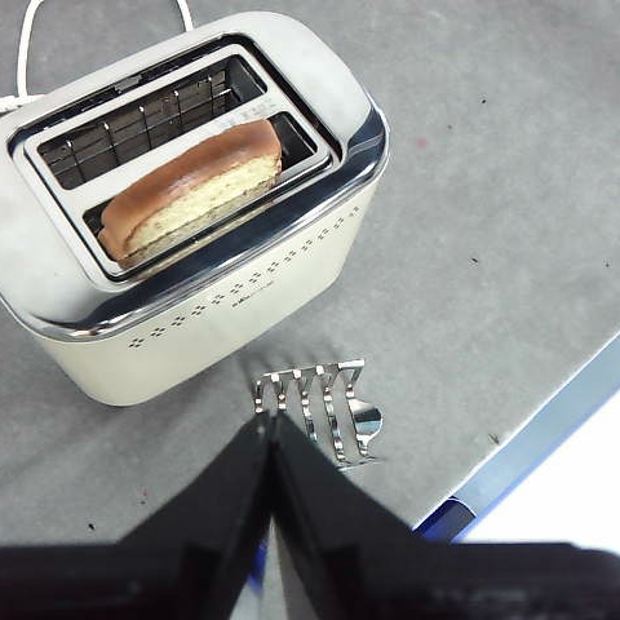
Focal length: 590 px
Q: Comparing the bread with the toaster, which is smaller in real life?
Options: the bread | the toaster
A: the bread
Q: To reach the bread, which vertical direction in the picture must the toaster travel?
Options: up | down
A: up
Q: left or right: which way does the toaster go to reach the bread?
Options: left | right
A: right
